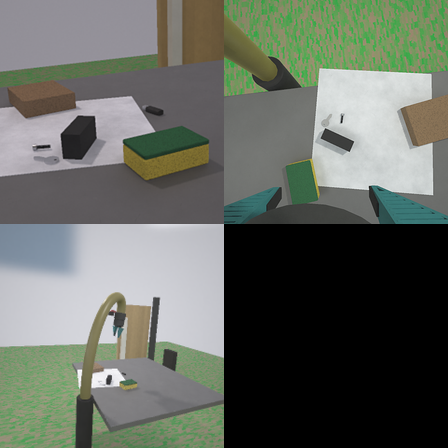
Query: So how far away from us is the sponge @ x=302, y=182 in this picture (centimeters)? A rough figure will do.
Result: Its depth is about 39 cm.
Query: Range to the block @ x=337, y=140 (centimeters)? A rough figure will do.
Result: About 40 cm.
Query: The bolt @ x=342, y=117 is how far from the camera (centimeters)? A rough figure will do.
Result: Estimated at 43 cm.
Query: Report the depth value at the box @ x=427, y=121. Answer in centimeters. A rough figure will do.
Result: Estimated at 40 cm.
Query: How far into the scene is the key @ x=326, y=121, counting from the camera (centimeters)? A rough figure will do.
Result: I'd say 44 cm.
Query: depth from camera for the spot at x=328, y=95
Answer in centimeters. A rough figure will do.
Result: Maybe 45 cm.
